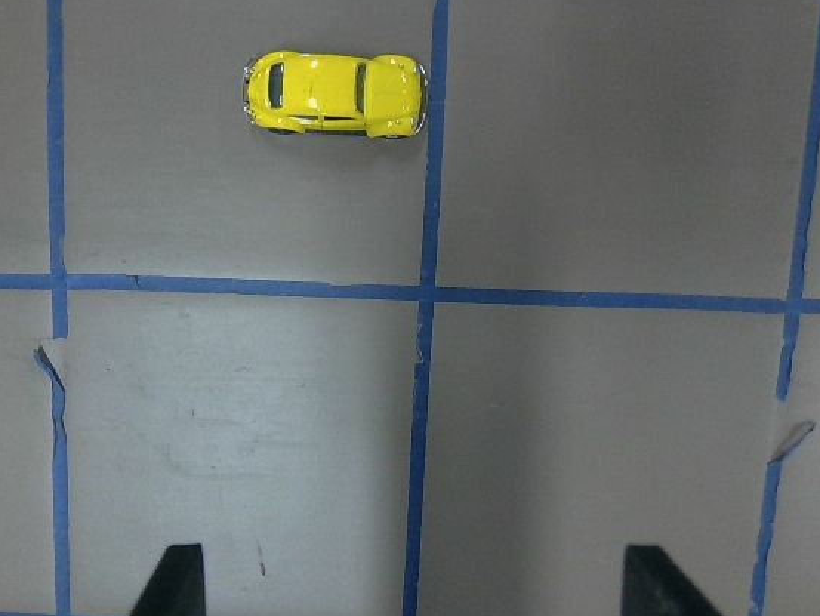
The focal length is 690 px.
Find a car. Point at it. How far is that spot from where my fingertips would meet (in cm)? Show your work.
Where the fingertips would meet: at (408, 561), depth ≈ 16.0 cm
Car: at (296, 91), depth ≈ 40.6 cm
Forward = object depth - fingertip depth = 40.6 - 16.0 = 24.6 cm
Right of the fingertips ≈ -4.7 cm
Down from the fingertips ≈ -19.0 cm
Straight-line distance = √(forward² + right² + down²) = √(24.6² + (-4.7)² + (-19.0)²) = 31.4 cm
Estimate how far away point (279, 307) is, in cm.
45.5
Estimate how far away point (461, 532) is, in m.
0.473
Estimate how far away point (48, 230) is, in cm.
44.9
